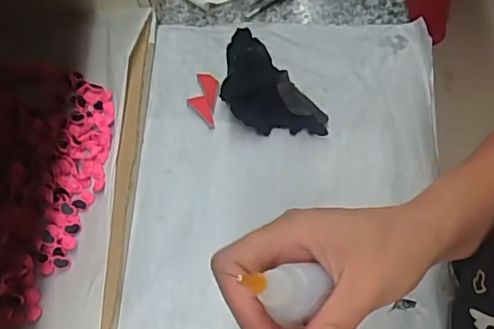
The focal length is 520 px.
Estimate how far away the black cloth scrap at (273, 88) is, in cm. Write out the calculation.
Edges: (234, 31), (327, 135)
Real span ≈ 11.2 cm
Span in pixels = √((327 - 234)² + (135 - 31)²) = 140 px
Distance from the camera = focal length × real span / span in pixels = 520 × 11.2 / 140 = 41.6 cm
